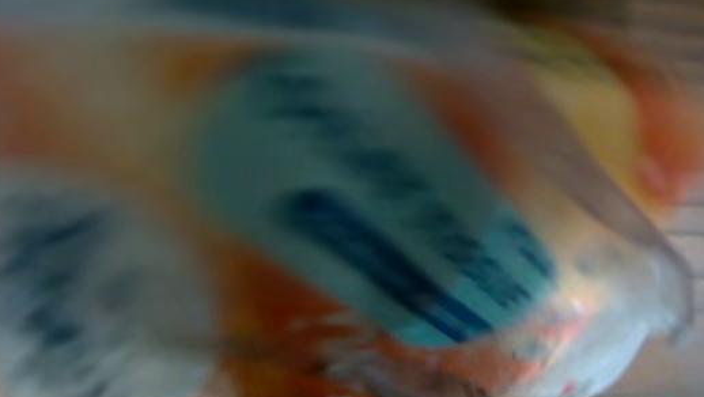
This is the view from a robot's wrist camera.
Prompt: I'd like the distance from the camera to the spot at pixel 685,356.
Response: About 148 mm

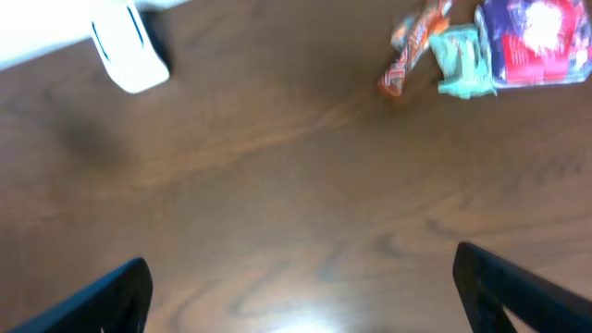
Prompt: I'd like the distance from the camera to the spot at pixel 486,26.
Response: About 448 mm

